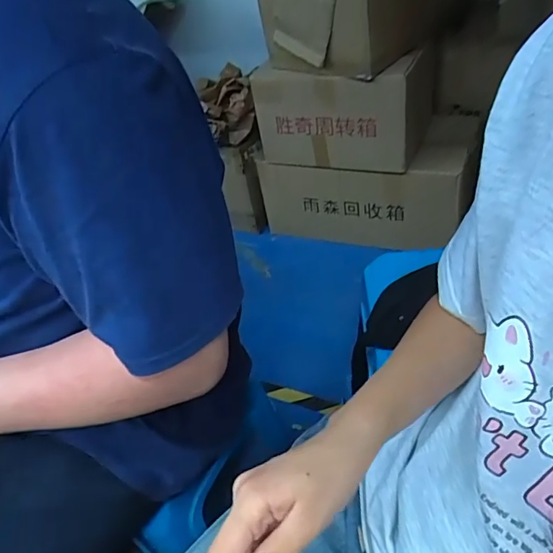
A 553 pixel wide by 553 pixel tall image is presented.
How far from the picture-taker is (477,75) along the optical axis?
164.3 cm

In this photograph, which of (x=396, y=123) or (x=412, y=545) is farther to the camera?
(x=396, y=123)

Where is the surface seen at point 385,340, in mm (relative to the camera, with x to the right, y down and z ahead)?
(162, 95, 752)

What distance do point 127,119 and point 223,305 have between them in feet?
0.583

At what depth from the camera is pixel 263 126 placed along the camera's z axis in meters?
1.513

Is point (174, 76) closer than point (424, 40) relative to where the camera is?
Yes

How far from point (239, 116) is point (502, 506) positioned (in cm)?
141.8

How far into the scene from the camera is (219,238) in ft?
1.529

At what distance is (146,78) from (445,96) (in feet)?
4.807

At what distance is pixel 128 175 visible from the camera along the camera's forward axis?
0.370 meters

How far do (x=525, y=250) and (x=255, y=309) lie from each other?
1.242 metres

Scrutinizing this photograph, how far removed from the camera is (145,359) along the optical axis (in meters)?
0.394

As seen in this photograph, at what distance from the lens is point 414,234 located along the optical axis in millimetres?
1621

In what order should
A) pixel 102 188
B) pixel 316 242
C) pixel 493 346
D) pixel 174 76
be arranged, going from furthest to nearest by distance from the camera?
pixel 316 242 > pixel 174 76 > pixel 102 188 > pixel 493 346

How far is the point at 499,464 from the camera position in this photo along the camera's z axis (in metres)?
0.346

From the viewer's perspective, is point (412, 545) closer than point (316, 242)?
Yes

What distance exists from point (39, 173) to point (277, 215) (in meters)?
1.340

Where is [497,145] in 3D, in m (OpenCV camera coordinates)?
(0.133, -0.079, 0.302)

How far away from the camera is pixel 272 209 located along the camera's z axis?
1.656 meters

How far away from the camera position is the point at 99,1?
0.358m

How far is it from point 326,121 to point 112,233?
3.899 ft

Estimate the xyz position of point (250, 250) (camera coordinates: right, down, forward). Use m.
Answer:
(-0.088, -0.086, 1.693)

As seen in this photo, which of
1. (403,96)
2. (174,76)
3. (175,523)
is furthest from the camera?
(403,96)
